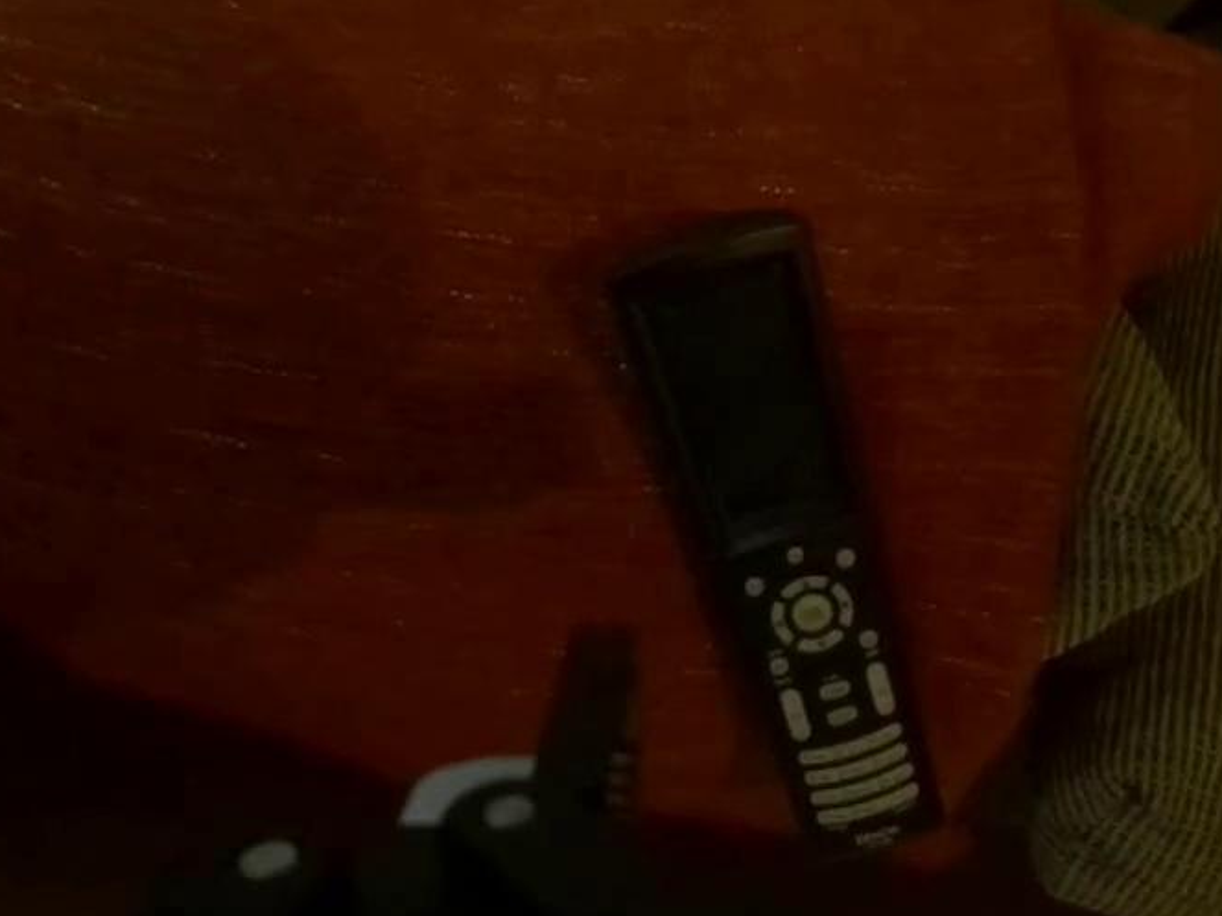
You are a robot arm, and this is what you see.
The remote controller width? 5.3 cm.
